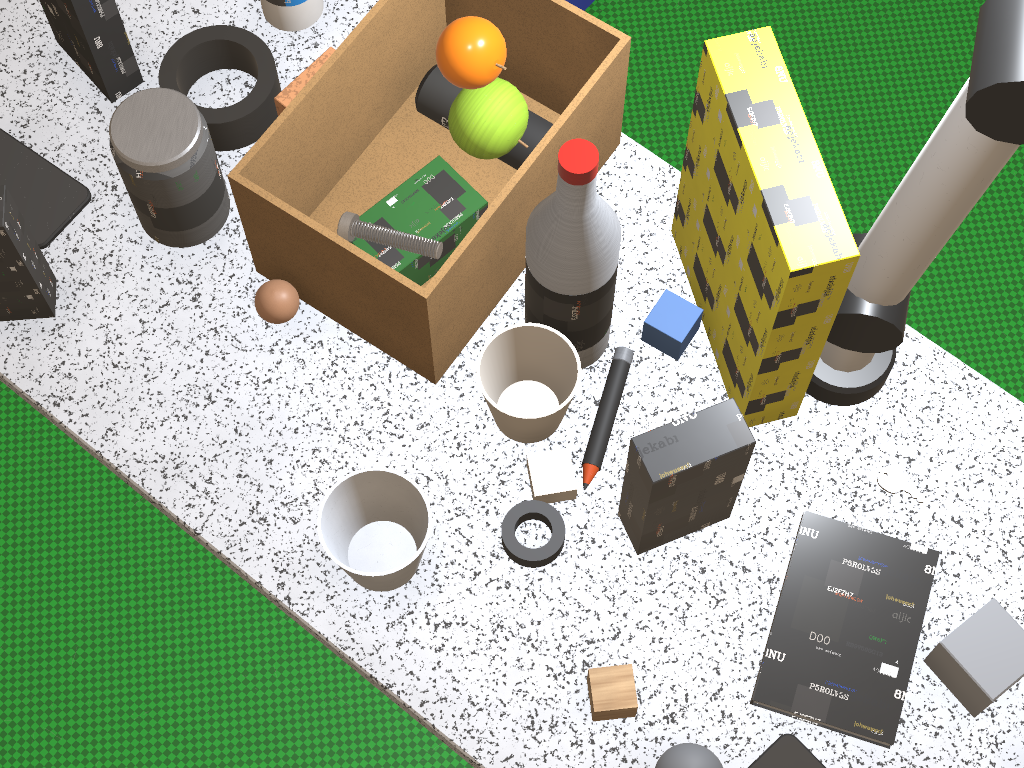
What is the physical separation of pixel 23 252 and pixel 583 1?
4.956ft

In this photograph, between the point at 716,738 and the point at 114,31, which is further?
the point at 114,31

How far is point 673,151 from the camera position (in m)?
2.664

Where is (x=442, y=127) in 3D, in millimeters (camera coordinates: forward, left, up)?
(1591, 66, 242)

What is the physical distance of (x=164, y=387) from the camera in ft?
4.880

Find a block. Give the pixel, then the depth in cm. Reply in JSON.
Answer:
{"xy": [671, 324], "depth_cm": 146.9}

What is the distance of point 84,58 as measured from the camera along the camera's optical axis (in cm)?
157.4

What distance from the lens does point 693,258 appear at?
4.876 ft

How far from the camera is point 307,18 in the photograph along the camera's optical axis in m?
1.628

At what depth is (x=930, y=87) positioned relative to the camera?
271.2 centimetres

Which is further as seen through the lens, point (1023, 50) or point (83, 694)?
point (83, 694)

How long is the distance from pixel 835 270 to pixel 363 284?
39.8 cm

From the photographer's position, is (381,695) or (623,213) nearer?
(623,213)

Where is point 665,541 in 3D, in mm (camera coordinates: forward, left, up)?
(1421, -129, -133)

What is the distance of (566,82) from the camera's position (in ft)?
5.059

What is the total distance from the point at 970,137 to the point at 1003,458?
0.436 metres

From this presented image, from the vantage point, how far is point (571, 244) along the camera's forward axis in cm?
130.2

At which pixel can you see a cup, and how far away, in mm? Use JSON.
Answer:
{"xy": [528, 379], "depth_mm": 1484}

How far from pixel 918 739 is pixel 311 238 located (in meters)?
0.639
